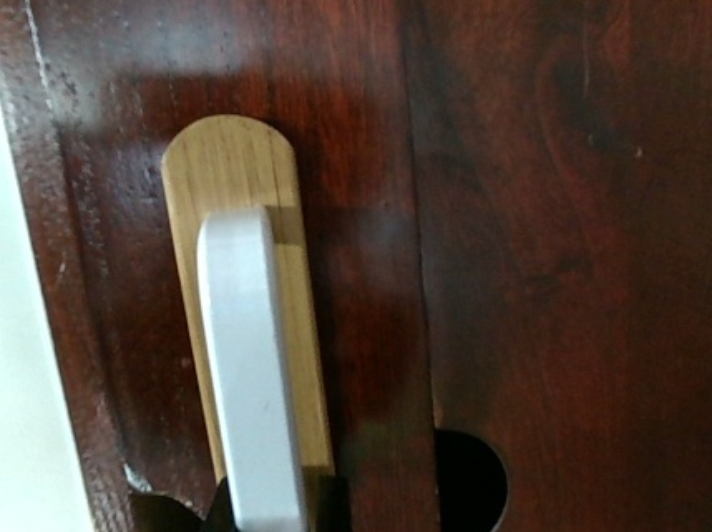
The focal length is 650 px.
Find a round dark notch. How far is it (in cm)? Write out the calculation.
Pixel: (468, 489)
Opposite edges: (439, 494), (509, 490)
Size in the image = √((509 − 439)² + (494 − 490)²) = 70 px
True size ≈ 2.0 cm
Depth = focal length × true size ÷ size in the image = 650 × 2.0 ÷ 70 = 18.6 cm
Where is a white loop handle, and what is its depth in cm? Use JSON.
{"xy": [263, 415], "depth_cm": 13.0}
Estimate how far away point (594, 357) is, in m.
0.18
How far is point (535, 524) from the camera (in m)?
0.19
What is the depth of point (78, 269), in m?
0.16
